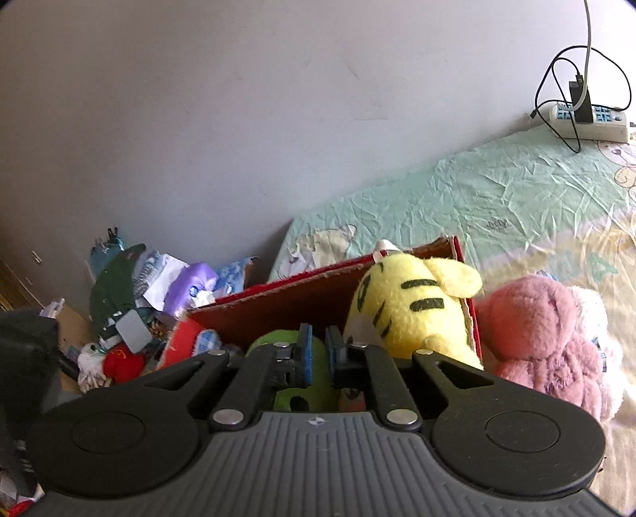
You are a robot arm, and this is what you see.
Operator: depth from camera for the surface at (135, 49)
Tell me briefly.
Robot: The surface at (135, 49) sits about 43.1 centimeters away.
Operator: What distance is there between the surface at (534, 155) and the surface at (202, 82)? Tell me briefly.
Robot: That's roughly 63.4 centimeters.
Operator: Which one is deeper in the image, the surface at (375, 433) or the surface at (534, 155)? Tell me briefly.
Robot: It would be the surface at (534, 155).
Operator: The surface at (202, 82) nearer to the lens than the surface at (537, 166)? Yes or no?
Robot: No.
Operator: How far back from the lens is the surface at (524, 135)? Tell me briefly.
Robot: 42.7 centimeters, roughly.
